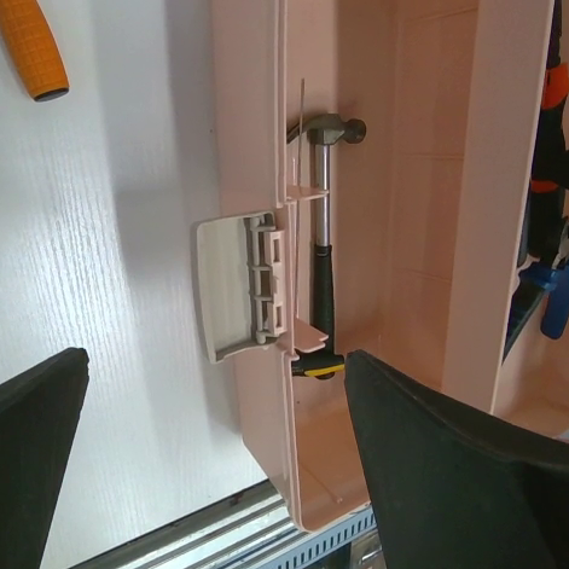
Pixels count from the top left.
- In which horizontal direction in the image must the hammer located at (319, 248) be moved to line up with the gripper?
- left
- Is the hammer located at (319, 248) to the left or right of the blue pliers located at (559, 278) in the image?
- left
